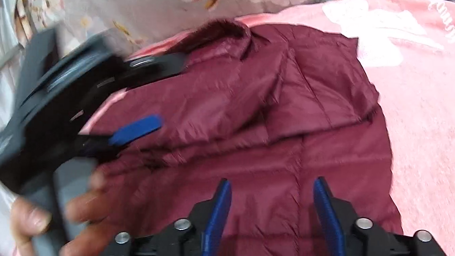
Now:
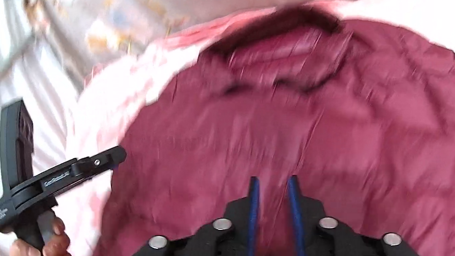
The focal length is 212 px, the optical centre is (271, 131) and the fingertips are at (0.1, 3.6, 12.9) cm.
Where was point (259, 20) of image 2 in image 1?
[191, 33]
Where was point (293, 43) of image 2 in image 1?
[215, 48]
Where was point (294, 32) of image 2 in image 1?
[217, 40]
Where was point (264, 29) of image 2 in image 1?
[195, 40]
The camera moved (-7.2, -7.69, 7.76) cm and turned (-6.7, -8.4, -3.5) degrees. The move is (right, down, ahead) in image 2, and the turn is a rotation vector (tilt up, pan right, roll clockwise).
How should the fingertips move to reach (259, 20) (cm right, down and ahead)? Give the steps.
In image 1: (191, 33)
Lens distortion: too large to triangulate
Depth by eye ≈ 27.1 cm
Right of the camera ≈ -1.8 cm
Down from the camera ≈ -15.8 cm
From the fingertips = (right, down, depth) - fingertips = (-1.8, -15.8, 27.1) - (0.1, 3.6, 12.9) = (-1.9, -19.4, 14.2) cm
Between the fingers? no
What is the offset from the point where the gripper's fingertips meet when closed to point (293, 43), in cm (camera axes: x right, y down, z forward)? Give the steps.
In image 1: (215, 48)
Lens distortion: too large to triangulate
Depth by eye ≈ 27.6 cm
Right of the camera ≈ 3.0 cm
Down from the camera ≈ -12.2 cm
From the fingertips = (right, down, depth) - fingertips = (3.0, -12.2, 27.6) - (0.1, 3.6, 12.9) = (2.9, -15.8, 14.7) cm
Between the fingers? no
